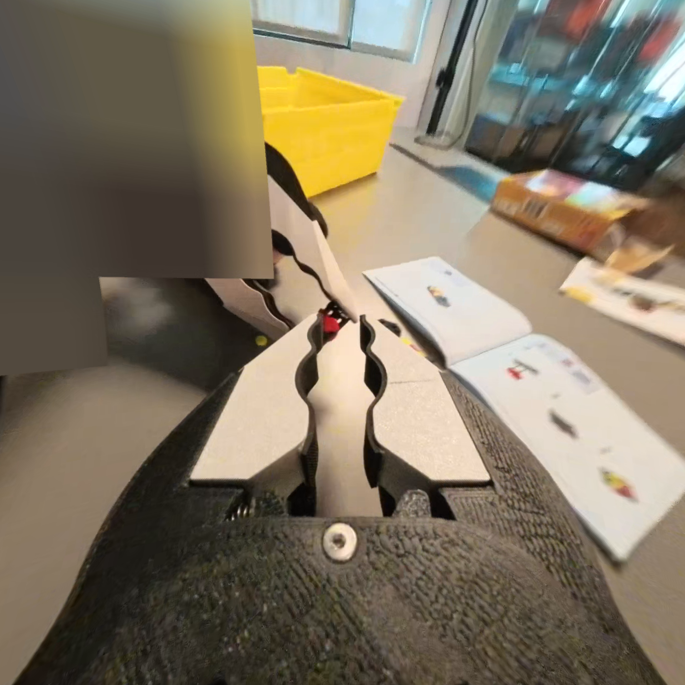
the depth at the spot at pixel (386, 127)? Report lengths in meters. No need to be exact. Roughly 0.44 m from the viewpoint.
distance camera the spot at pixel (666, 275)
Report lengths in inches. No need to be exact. 15 in.
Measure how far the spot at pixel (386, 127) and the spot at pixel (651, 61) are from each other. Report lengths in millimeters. roughly 4519 mm
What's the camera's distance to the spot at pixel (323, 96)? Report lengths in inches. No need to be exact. Roughly 19 in from the viewpoint.
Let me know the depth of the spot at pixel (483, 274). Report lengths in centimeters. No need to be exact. Roughly 33 cm.
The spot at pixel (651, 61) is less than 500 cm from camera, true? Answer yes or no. yes
